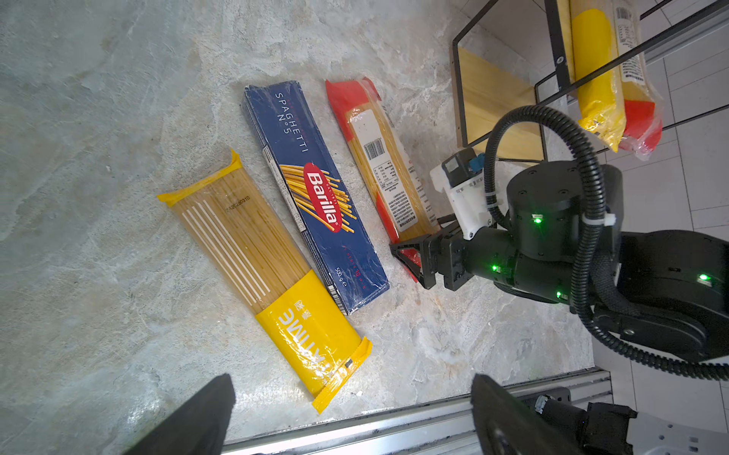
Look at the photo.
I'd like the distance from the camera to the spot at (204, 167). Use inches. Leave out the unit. 11.0
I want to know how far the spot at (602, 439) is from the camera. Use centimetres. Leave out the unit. 38.3
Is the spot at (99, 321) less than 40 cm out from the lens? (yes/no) yes
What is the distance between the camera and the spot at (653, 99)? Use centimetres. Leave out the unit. 35.6
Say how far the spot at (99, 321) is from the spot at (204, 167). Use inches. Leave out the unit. 6.4
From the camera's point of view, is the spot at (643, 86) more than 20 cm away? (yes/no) yes
